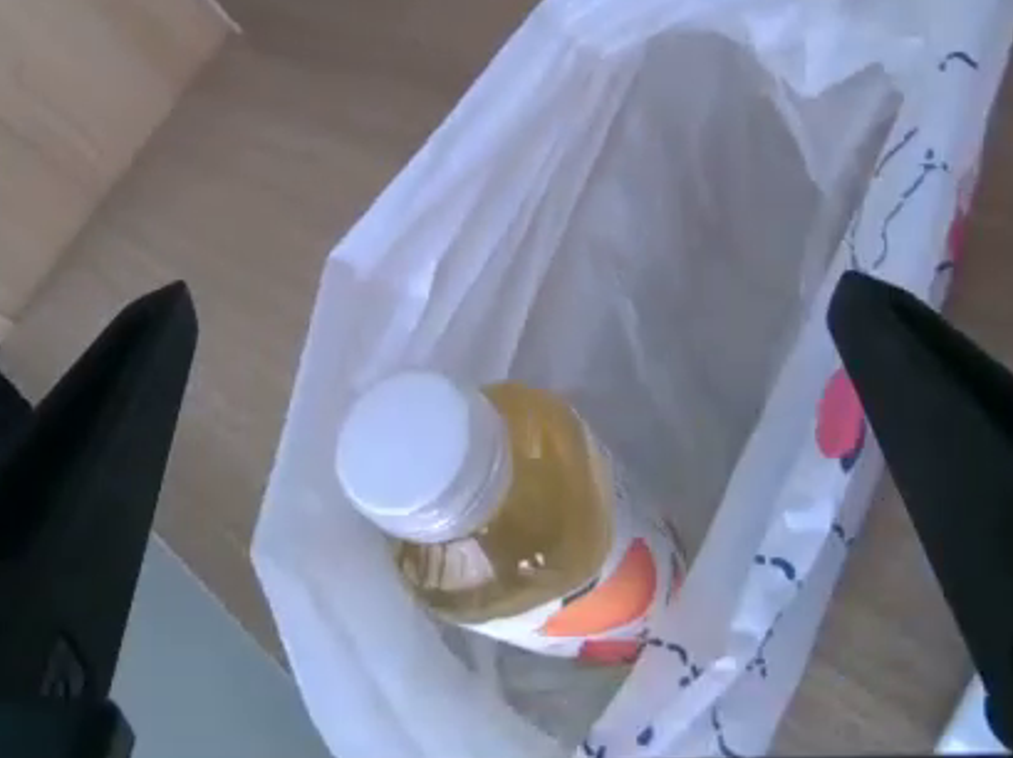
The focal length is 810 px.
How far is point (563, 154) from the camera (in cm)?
34.5
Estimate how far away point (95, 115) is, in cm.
60.9
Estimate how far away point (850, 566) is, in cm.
28.3
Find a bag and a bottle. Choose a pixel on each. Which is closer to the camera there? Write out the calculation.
Bag: pixel (697, 201), depth: about 35.6 cm
Bottle: pixel (486, 511), depth: about 19.2 cm
Compare the depths: 19.2 < 35.6
Closer: bottle
